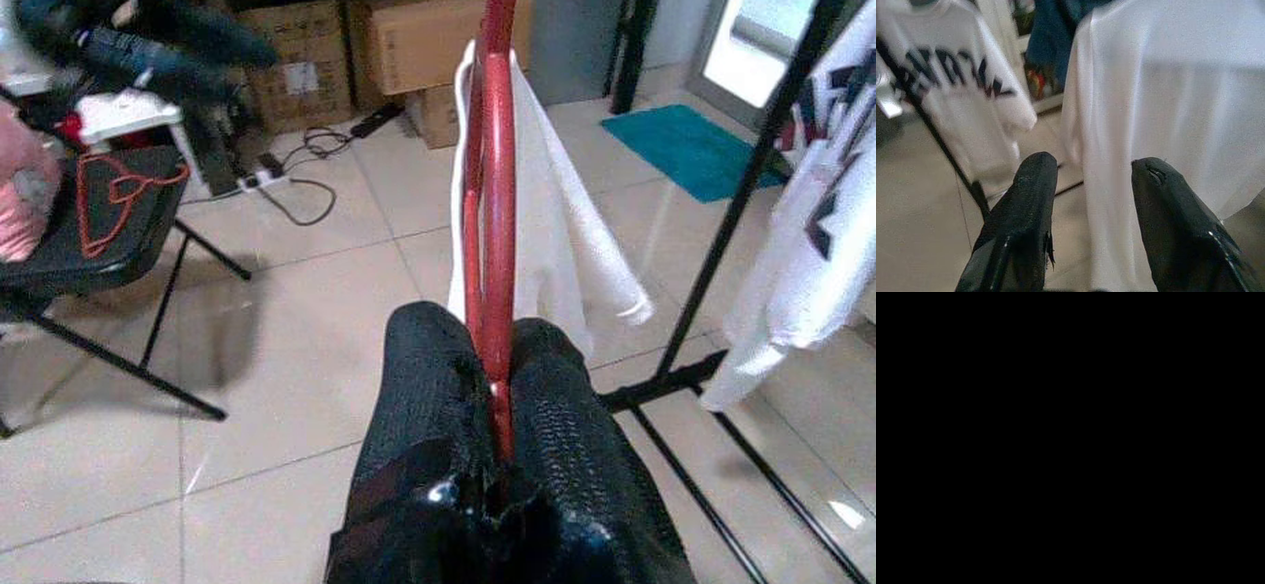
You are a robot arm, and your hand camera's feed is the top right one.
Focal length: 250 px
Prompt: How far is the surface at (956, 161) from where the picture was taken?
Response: About 810mm

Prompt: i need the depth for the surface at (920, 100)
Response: About 652mm

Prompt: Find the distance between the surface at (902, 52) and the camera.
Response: About 585mm

